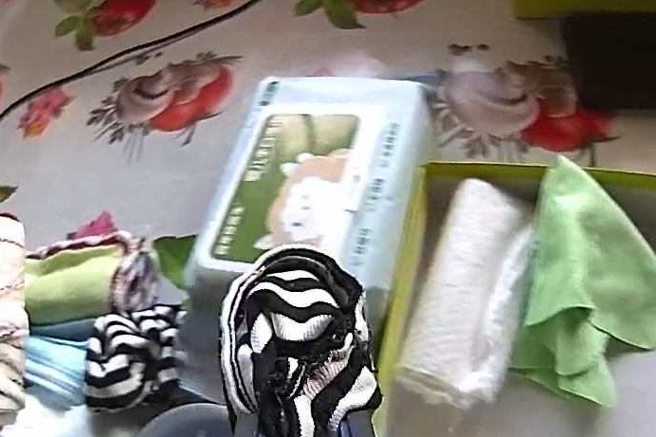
Query: To get to the black-and-white striped sock located at (x=295, y=343) in this view, which way must the green cloth located at (x=600, y=291) slide, left or right?
Result: left
Query: Is the 2 cm opening of the gripper too small for the white towel located at (x=464, y=325)? Answer yes or no.
Result: Yes
Query: Find the white towel located at (x=464, y=325) in the image. Is the green cloth located at (x=600, y=291) to the right or left of it?
Result: right
